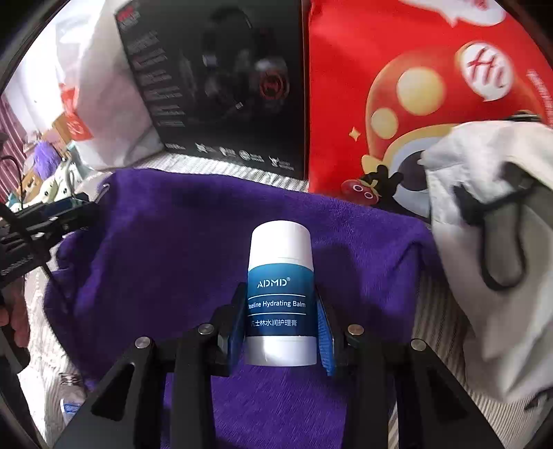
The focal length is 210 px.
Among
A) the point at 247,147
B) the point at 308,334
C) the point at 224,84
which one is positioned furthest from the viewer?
the point at 247,147

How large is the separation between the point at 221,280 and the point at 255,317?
75mm

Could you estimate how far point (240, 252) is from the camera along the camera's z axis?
16.5cm

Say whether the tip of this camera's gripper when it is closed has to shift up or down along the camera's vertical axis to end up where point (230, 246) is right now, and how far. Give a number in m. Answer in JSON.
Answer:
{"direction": "up", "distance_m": 0.028}

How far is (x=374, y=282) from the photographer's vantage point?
134mm

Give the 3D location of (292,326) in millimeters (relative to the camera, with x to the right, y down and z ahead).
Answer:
(5, 38, 84)

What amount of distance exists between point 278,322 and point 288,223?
51 millimetres

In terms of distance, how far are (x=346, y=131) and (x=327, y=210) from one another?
2.27 inches

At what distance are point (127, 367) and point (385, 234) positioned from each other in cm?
15.6

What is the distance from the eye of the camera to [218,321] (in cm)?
8.0

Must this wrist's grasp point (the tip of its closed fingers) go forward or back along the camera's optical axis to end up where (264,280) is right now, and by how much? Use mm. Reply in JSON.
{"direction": "back", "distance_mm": 33}

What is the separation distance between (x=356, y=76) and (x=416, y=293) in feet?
0.442

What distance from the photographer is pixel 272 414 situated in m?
0.103

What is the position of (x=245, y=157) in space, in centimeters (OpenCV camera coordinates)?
(-3.7, -8.2, 21.3)

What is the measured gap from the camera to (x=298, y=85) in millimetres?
125

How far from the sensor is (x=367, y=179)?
0.145 m

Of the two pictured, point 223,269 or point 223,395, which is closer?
point 223,395

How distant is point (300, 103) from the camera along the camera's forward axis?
0.453 feet

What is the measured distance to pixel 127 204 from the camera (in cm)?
20.2

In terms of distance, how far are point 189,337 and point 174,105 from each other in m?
0.227

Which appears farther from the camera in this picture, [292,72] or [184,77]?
[184,77]

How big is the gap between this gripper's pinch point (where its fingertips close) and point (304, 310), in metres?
0.041

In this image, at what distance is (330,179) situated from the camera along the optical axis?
0.169 metres

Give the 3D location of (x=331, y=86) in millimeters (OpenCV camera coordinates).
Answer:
(32, -94, 108)

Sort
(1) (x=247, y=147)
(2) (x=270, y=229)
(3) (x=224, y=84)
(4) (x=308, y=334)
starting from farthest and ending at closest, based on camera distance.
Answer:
(1) (x=247, y=147), (3) (x=224, y=84), (2) (x=270, y=229), (4) (x=308, y=334)

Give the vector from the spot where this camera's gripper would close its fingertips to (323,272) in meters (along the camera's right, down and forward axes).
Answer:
(0.030, -0.010, 0.020)

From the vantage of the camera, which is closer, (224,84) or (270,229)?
(270,229)
